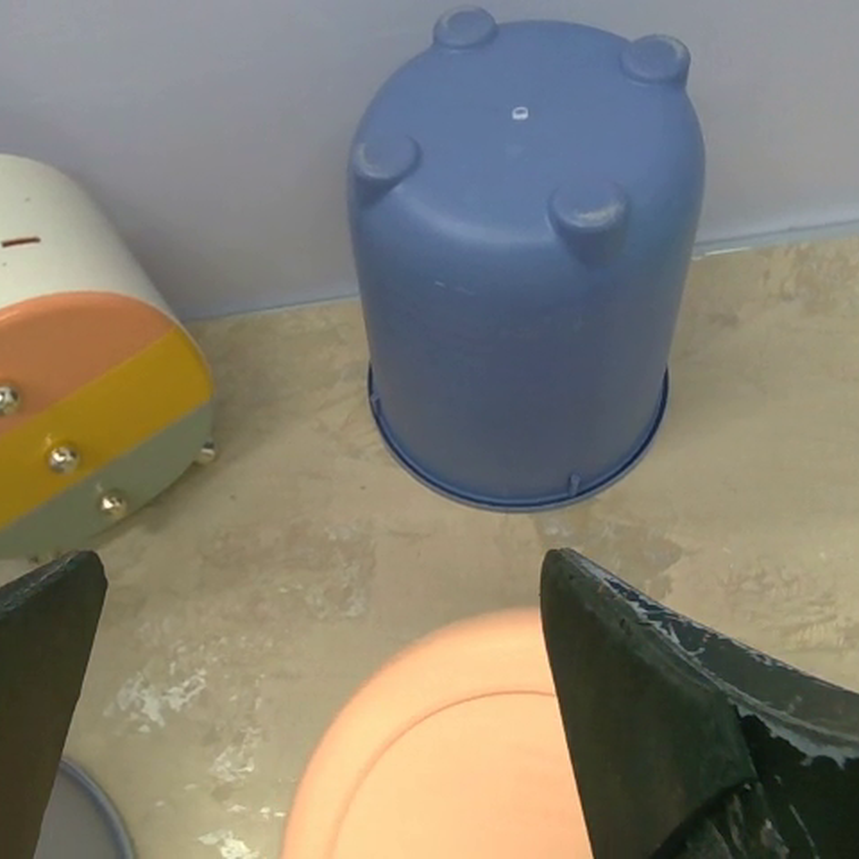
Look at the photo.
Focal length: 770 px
How far ahead of the fingertips is the large blue container at (528, 151), measured along the gripper's pointing direction? Answer: 29.5 centimetres.
does the gripper need to shift left to line up with the large blue container at (528, 151)
Answer yes or no. Answer: No.
